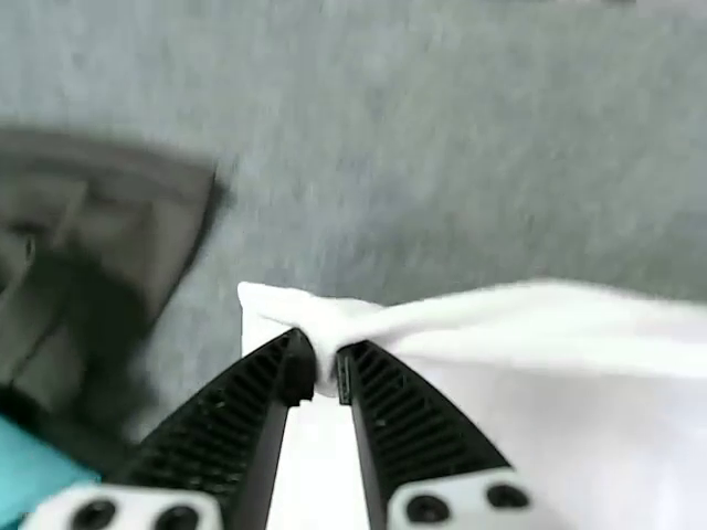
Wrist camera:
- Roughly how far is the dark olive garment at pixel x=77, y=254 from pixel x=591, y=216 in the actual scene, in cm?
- 22.7 centimetres
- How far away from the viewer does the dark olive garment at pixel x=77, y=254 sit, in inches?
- 8.5 inches
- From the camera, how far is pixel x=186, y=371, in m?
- 0.222 metres
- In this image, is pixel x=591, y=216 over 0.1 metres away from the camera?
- yes
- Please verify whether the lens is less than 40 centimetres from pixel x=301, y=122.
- yes
